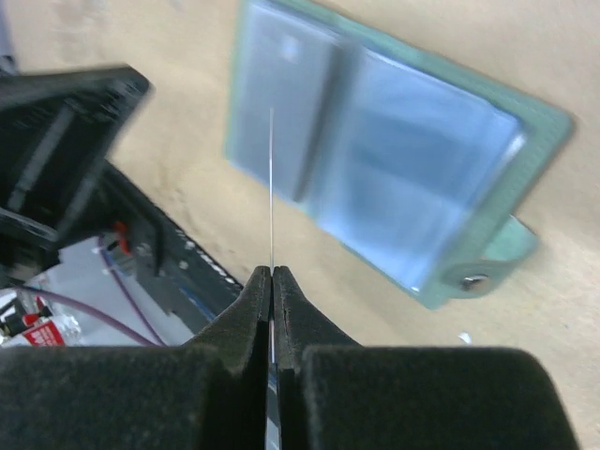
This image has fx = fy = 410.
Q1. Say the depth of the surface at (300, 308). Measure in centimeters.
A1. 10

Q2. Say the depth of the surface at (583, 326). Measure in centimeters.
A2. 16

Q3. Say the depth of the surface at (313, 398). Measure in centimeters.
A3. 3

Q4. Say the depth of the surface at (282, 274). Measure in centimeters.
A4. 13

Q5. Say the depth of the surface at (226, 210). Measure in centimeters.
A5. 30

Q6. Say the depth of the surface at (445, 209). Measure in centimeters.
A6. 18

